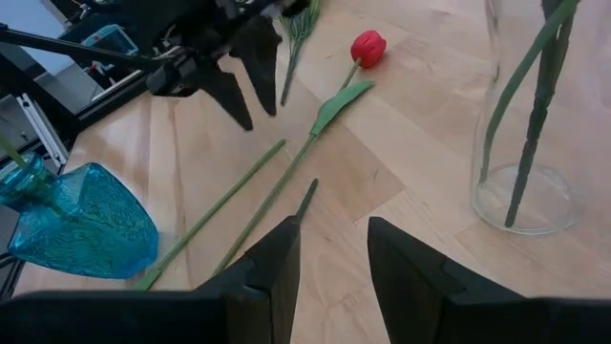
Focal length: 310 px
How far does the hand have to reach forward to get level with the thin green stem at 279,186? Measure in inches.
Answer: 6.6 in
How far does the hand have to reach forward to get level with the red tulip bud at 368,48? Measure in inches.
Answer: 10.7 in
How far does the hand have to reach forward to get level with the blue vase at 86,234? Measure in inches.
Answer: 4.3 in
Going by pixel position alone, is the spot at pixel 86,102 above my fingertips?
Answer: yes
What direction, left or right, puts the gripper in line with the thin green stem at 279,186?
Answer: left
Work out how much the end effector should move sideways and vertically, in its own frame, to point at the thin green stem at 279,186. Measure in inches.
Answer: left: 1.4 in; down: 2.2 in
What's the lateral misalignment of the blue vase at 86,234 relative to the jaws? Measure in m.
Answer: left: 0.181 m
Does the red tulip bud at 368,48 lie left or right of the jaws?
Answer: right
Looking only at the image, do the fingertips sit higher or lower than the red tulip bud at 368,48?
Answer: lower
